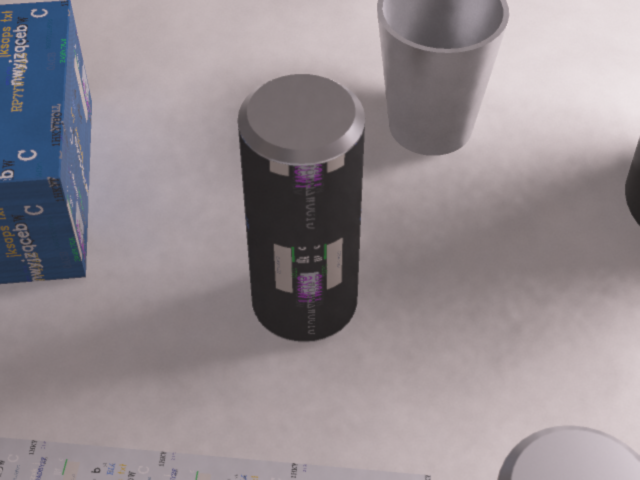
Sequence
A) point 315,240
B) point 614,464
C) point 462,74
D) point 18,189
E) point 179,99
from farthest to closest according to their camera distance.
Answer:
point 179,99, point 462,74, point 18,189, point 315,240, point 614,464

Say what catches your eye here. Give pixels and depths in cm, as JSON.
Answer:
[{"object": "can", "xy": [302, 203], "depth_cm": 47.3}]

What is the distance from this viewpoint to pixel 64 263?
57.1 centimetres

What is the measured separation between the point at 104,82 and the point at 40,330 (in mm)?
180

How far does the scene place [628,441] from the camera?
52.1cm

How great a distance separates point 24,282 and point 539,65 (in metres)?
0.328

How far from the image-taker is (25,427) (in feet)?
1.725

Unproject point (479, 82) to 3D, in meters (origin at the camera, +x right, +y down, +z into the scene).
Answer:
(0.084, -0.083, 0.596)

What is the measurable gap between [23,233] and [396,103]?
20.9 cm

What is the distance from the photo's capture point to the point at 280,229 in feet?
1.602

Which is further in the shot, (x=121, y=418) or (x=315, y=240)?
(x=121, y=418)

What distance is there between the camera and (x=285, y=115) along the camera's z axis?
0.466m

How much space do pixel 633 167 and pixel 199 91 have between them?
252mm

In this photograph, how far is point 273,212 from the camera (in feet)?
1.579

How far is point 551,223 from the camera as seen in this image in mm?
605

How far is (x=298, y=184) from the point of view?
18.25 inches

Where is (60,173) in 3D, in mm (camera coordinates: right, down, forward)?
(-120, -31, 525)

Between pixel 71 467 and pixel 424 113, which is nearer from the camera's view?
pixel 71 467
